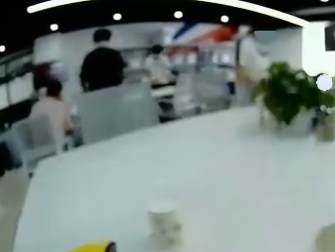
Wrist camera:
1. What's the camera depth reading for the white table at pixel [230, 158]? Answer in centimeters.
approx. 64.3 centimeters
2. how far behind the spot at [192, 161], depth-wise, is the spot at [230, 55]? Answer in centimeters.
approx. 491.2 centimeters
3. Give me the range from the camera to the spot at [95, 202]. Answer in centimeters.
approx. 50.9 centimeters
